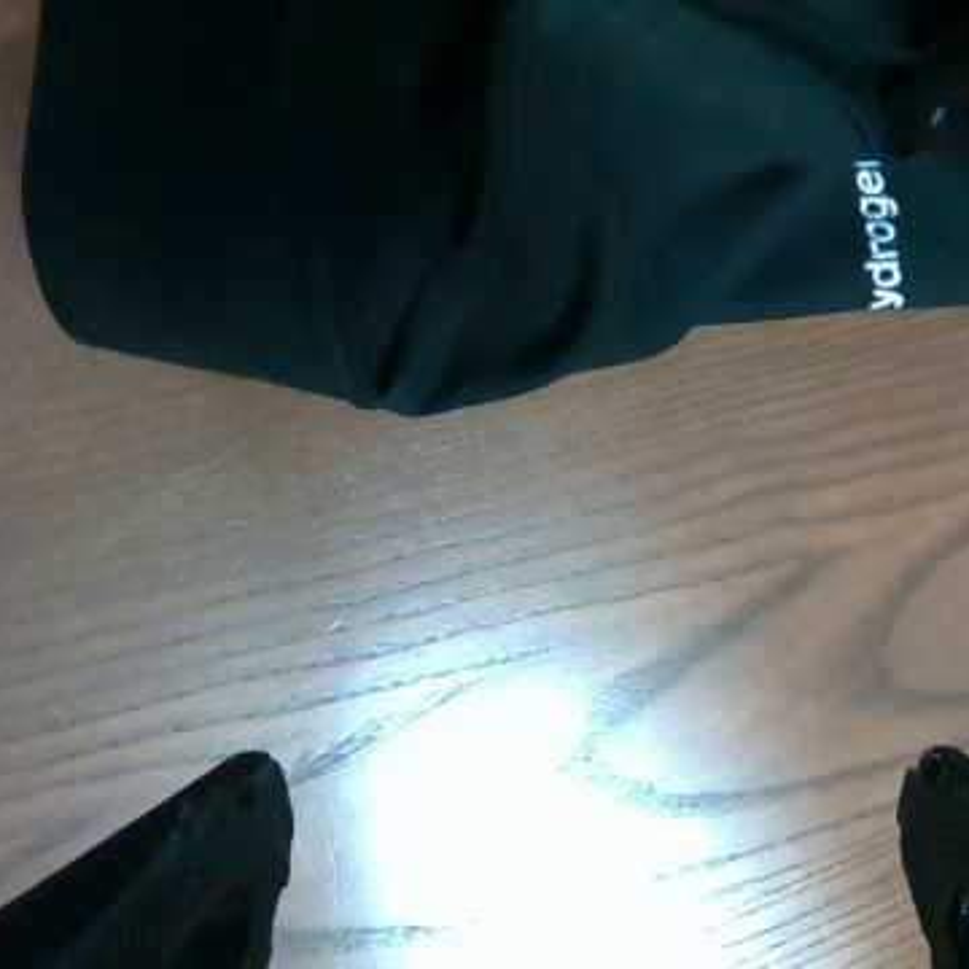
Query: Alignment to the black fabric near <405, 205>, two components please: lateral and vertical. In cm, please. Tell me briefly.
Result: Approximately 4.8 centimeters to the left and 3.9 centimeters up.
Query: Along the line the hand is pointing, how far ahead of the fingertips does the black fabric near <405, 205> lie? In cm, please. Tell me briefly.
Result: Roughly 15.3 centimeters.
